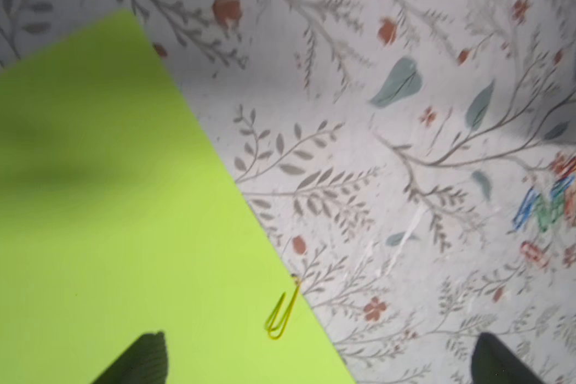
Question: Tell me whether the yellow paperclip at 283,315 sits left of the fingers.
a) No b) Yes
Answer: b) Yes

Question: With 10 centimeters more along my pointing direction, would I still be short of the yellow paperclip at 283,315?
a) No b) Yes
Answer: a) No

